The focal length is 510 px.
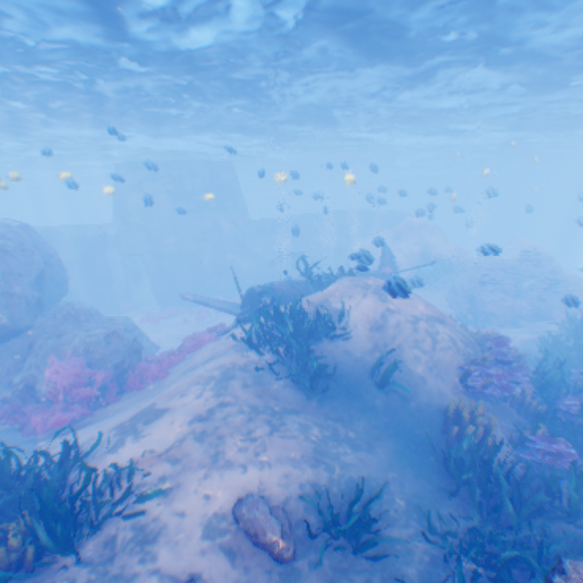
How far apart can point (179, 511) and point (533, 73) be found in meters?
25.9

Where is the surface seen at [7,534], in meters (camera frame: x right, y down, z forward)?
(-4.49, 3.79, 8.20)

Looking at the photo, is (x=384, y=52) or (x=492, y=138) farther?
(x=492, y=138)

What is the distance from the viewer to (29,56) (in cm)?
1970

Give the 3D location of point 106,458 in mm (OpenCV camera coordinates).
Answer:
(-3489, 3101, 9716)

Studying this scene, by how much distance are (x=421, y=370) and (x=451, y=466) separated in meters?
3.45

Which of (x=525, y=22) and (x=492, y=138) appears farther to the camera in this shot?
(x=492, y=138)

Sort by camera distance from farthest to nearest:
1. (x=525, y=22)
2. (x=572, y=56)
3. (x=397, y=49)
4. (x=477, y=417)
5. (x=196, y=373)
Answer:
1. (x=572, y=56)
2. (x=397, y=49)
3. (x=525, y=22)
4. (x=196, y=373)
5. (x=477, y=417)

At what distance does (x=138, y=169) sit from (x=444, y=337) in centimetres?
3137

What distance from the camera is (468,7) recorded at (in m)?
16.7

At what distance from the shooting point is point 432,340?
13.4 meters

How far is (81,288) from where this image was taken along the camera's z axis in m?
33.9

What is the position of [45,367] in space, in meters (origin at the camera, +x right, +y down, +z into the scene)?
(-7.24, 2.17, 14.86)

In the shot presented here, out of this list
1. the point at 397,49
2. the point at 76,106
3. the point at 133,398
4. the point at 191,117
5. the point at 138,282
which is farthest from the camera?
the point at 138,282

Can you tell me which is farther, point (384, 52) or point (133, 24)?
point (384, 52)

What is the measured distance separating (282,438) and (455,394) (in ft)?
15.9

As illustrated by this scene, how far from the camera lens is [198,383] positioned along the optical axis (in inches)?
453

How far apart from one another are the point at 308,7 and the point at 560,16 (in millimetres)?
9321

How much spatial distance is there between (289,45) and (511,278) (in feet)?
63.3

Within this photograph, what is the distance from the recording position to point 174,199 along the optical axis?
127ft

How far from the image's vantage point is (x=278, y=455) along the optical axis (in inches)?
375

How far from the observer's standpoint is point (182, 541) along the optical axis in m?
8.13

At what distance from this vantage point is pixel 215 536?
820 centimetres
